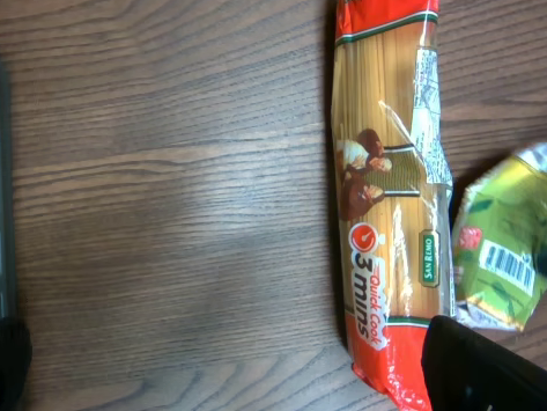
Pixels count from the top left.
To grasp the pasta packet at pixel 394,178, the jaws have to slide right.
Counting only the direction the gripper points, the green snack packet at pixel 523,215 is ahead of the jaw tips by 5.3 inches.
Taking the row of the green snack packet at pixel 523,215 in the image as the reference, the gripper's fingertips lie below it.
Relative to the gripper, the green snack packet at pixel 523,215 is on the right.
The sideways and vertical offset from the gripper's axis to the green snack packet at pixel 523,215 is 7.5 inches right and 1.4 inches down.
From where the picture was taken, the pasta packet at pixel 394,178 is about 8.8 inches away.
